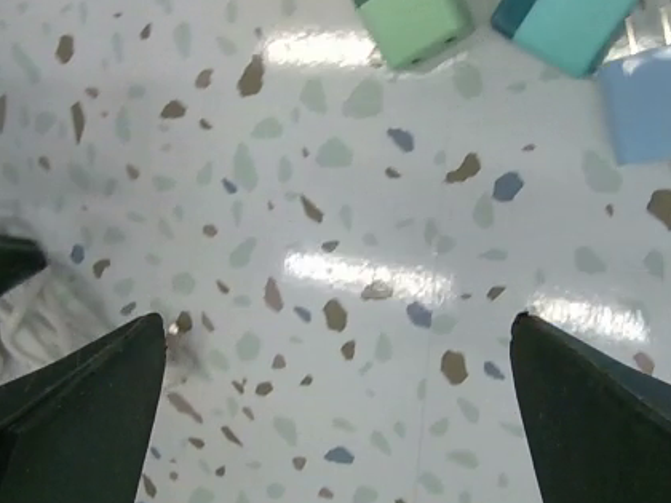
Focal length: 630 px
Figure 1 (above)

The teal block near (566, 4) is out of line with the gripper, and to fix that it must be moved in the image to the left.
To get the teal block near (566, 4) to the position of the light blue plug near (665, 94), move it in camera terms 35 mm right, 38 mm down and 8 mm back.
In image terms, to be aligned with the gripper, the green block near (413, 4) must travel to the left.
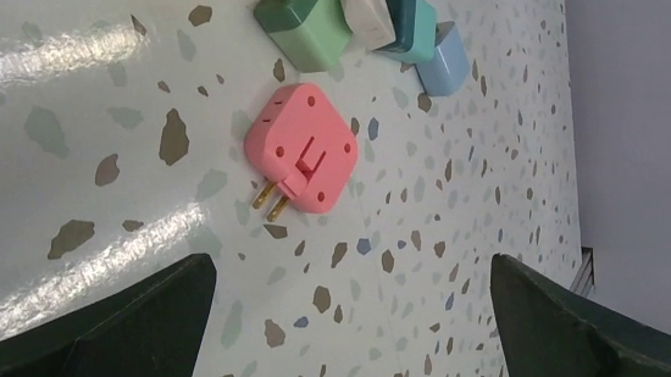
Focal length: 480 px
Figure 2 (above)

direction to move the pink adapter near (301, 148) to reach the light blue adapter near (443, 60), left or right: right
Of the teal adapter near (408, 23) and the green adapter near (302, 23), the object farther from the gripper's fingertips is the teal adapter.
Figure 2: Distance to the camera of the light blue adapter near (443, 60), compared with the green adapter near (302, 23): farther.
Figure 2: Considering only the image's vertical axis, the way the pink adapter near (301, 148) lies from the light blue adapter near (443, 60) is down.
